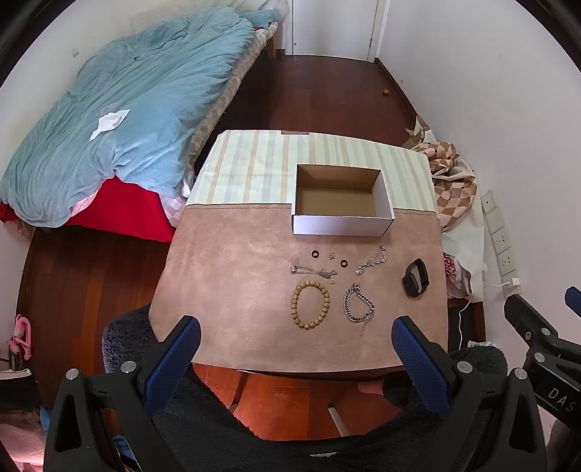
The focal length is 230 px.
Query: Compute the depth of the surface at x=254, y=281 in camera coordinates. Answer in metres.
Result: Close to 0.407 m.
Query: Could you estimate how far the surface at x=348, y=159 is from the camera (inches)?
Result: Looks like 21.4 in.
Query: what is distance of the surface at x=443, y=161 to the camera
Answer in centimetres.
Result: 80.1 cm from the camera.
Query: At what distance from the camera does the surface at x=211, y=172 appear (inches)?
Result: 20.8 in from the camera.
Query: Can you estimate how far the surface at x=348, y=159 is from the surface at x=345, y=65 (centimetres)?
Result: Estimated: 201.6 cm.
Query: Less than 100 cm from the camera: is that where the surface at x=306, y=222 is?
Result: Yes.
